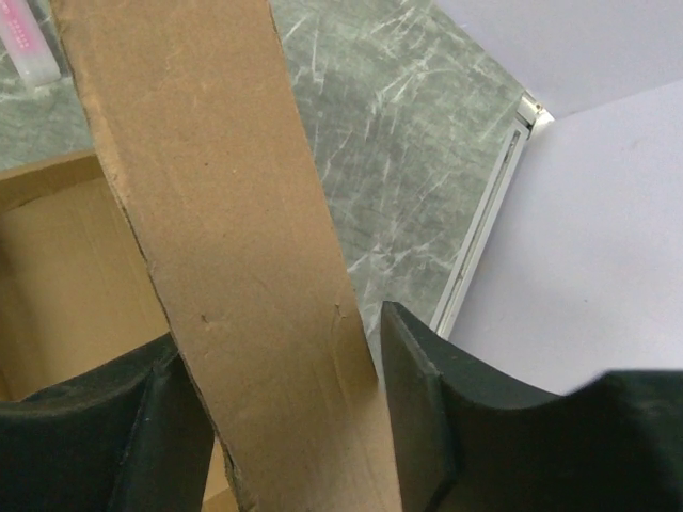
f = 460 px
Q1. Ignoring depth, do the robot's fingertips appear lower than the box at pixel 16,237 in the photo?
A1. Yes.

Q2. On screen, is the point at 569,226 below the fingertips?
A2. No.

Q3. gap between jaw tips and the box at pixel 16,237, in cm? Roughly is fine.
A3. 25 centimeters.

